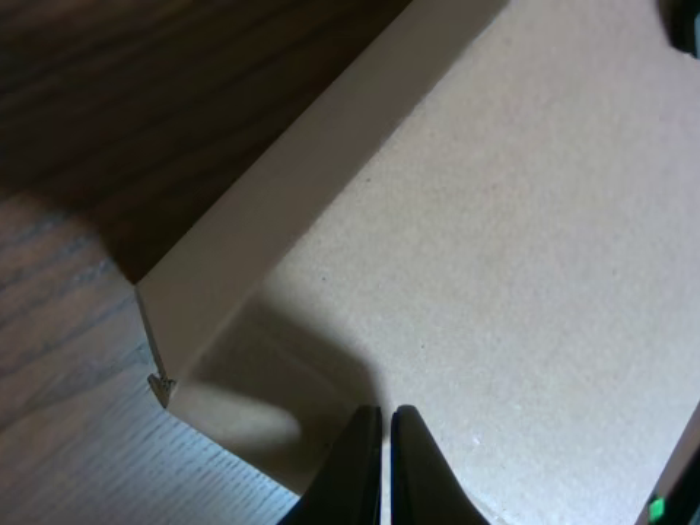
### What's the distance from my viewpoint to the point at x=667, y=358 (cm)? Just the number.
14.0

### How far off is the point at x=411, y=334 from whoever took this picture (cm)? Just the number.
10.4

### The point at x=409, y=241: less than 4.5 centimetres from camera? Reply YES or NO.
NO

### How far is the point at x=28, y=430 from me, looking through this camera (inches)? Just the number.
6.4

